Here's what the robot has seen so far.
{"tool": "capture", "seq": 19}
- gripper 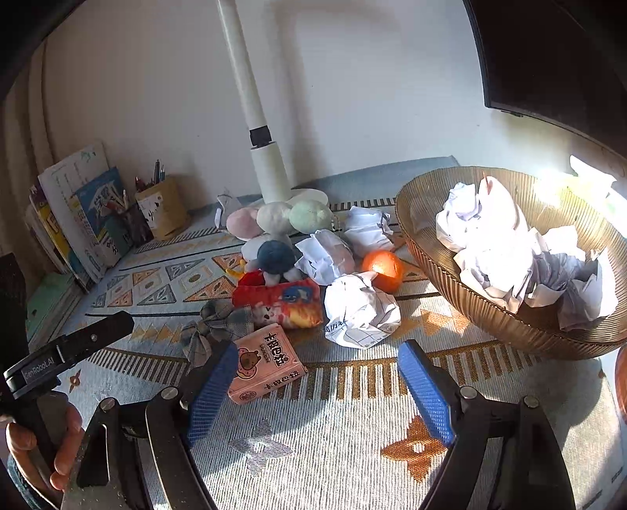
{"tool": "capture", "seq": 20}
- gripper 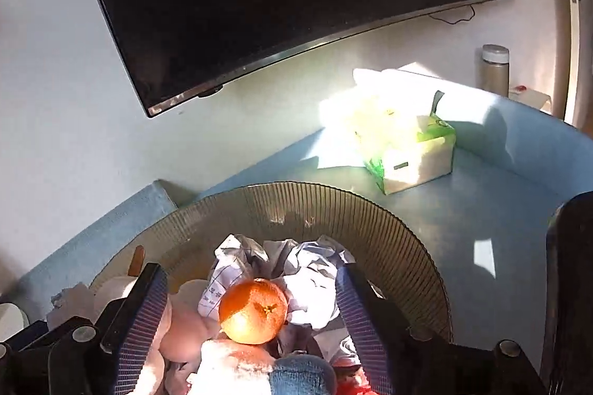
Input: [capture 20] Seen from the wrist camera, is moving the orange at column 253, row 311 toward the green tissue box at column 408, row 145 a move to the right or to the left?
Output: right
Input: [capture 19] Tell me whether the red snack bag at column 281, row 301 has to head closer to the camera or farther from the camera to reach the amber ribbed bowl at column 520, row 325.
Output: closer
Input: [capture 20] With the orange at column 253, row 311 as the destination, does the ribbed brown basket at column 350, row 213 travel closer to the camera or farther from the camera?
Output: closer
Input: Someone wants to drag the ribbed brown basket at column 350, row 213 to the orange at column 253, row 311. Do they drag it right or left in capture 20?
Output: left
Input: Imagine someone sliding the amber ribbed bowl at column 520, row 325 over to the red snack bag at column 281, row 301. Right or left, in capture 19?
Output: left
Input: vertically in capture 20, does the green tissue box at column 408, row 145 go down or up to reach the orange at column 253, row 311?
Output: down
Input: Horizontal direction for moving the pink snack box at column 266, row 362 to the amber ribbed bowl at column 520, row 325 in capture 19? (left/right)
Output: right
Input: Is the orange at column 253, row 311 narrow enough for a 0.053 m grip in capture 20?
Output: yes
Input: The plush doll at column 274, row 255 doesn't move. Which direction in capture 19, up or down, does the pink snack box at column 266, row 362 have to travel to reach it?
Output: up
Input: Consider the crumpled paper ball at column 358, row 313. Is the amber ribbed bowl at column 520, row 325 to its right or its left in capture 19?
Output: right
